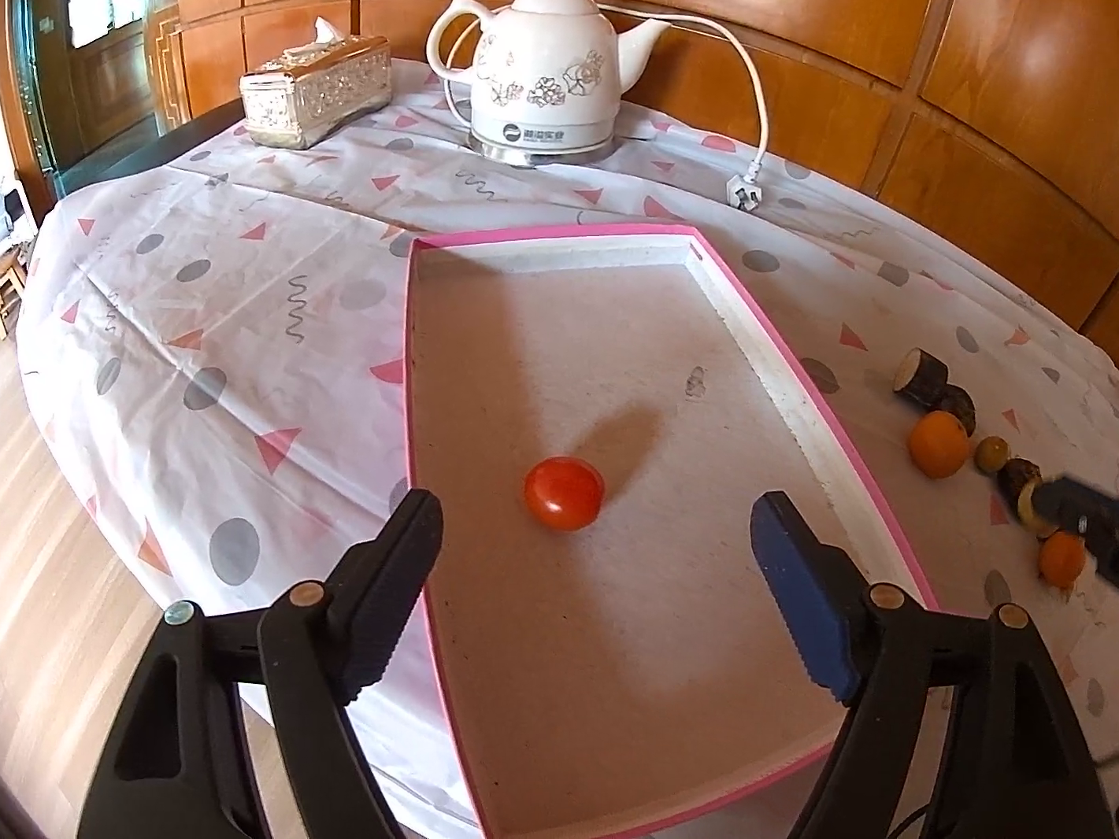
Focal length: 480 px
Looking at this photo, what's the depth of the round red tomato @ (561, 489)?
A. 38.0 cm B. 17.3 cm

B

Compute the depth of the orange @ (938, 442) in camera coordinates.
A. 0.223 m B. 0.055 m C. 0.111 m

A

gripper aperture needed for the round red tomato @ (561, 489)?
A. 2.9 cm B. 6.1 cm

A

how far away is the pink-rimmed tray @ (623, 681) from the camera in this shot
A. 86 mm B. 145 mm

B

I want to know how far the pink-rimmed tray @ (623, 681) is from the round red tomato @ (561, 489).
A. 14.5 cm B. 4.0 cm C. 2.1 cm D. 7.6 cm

D

